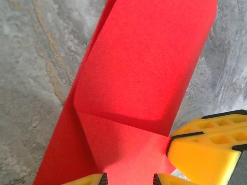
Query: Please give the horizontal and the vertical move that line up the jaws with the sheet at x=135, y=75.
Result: 2 mm to the right, 45 mm up
